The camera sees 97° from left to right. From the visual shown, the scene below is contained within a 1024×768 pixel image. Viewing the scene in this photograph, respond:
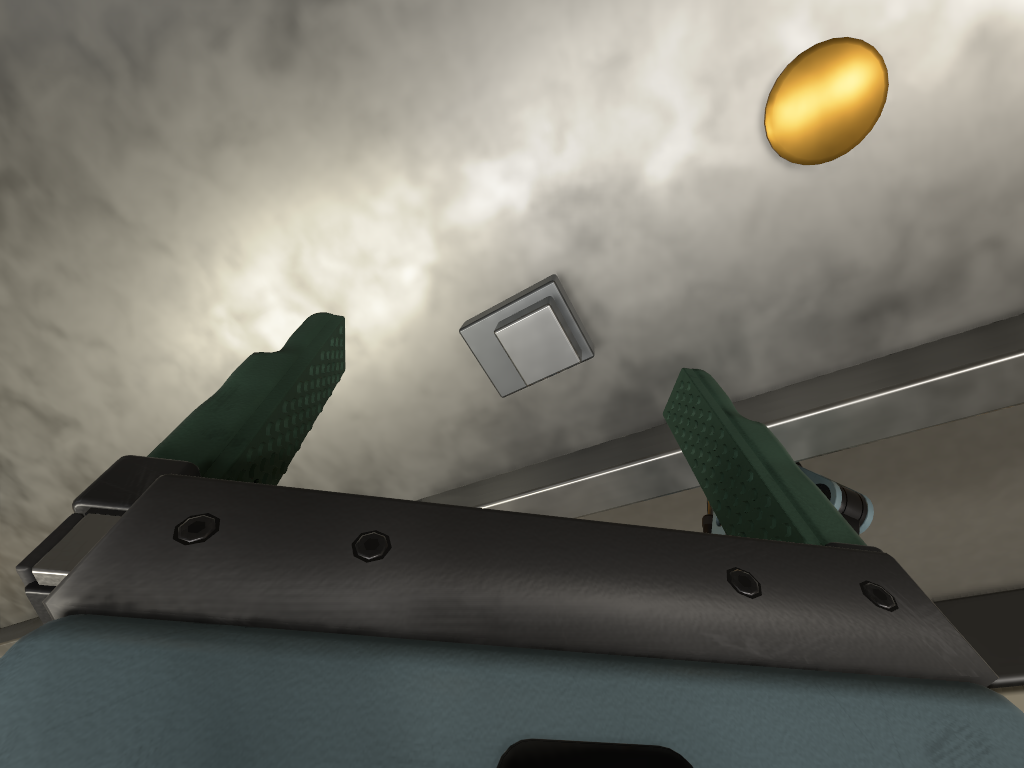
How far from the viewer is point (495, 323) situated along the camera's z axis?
0.406 m

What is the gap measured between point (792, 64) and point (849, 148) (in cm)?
7.2

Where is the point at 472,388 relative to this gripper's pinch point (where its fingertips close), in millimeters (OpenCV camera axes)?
(-42, 10, 317)

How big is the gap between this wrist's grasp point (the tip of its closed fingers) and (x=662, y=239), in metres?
0.280

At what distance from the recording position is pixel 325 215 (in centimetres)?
41.0

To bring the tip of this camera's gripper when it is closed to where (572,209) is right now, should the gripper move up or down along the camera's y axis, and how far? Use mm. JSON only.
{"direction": "up", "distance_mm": 139}

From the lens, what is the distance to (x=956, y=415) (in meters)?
0.357

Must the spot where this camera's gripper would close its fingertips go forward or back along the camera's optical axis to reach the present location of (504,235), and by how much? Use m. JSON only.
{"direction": "forward", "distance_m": 0.242}

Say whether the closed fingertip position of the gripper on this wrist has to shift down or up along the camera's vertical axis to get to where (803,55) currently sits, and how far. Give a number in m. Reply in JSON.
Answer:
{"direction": "up", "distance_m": 0.214}

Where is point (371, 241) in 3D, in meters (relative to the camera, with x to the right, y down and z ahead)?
(-0.128, -0.130, 0.414)

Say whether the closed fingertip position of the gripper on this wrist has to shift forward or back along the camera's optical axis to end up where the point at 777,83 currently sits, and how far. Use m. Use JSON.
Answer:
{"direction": "forward", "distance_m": 0.161}

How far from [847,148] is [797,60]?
7.1 centimetres

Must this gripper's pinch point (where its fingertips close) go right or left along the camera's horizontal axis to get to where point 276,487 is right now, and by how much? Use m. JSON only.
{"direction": "left", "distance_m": 0.033}

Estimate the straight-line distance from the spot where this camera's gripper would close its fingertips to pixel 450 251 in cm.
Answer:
28.5

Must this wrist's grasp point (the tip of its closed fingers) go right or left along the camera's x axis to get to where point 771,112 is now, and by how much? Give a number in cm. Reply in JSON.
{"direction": "right", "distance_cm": 18.2}

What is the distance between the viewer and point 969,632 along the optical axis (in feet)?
4.801

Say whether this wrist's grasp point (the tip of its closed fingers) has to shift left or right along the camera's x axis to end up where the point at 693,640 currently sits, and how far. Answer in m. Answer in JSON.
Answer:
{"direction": "right", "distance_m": 0.021}

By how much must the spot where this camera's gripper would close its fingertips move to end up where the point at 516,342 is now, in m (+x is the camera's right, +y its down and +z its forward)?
(0.003, -0.030, 0.232)

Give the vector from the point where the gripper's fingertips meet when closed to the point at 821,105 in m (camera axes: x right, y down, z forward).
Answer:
(0.213, -0.187, 0.161)

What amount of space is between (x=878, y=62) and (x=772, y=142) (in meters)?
0.071
